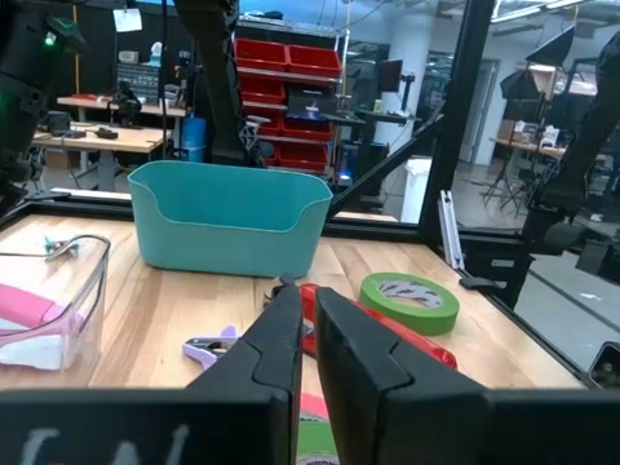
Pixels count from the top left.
**Question:** What is the depth value of the point at x=566, y=376, in inches?
**Answer:** Maybe 17.9 inches.

**Question:** How distant is the point at x=237, y=286 from the point at x=151, y=240, in inches?
**Answer:** Around 5.1 inches.

**Question:** What depth does the camera see the point at x=466, y=75 at, in inches?
**Answer:** I'd estimate 27.6 inches.

**Question:** Tell me how far into the scene the point at x=237, y=286 sits, measured from the camera. [inches]
**Answer:** About 21.4 inches from the camera.

**Question:** Report the point-to-point distance between the point at x=237, y=103 and the point at x=466, y=75. [inches]
**Answer:** Close to 14.7 inches.

